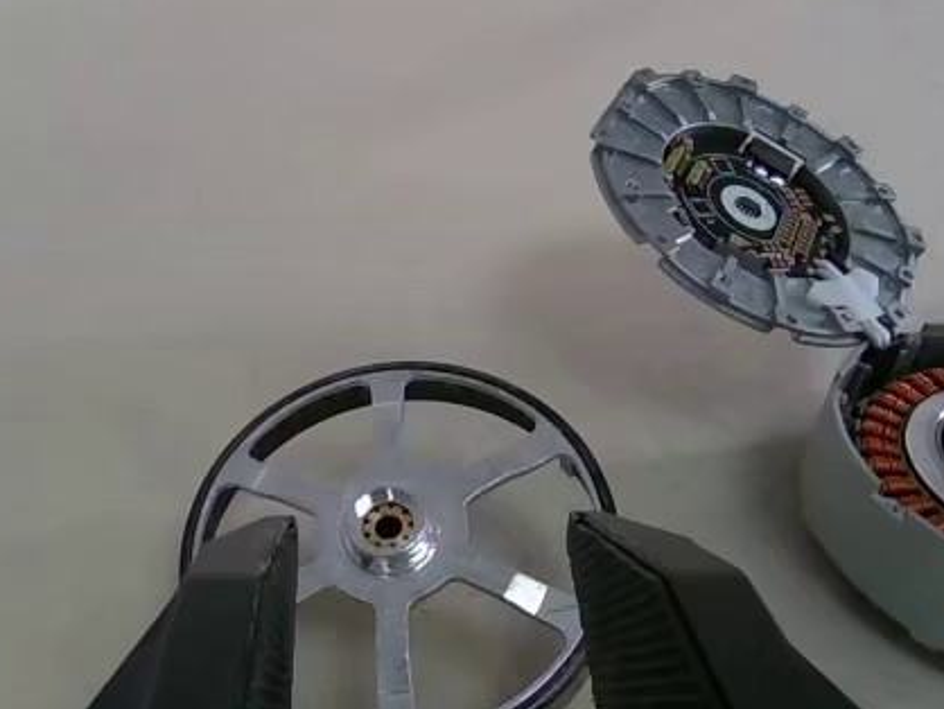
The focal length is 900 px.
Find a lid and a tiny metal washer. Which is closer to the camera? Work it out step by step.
Lid: at (766, 220), depth: about 22.5 cm
Tiny metal washer: at (394, 531), depth: about 16.5 cm
Compare the depths: 16.5 < 22.5
Closer to the camera: tiny metal washer
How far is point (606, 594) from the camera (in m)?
0.09
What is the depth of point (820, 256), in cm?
22.4
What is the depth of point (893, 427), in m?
0.20
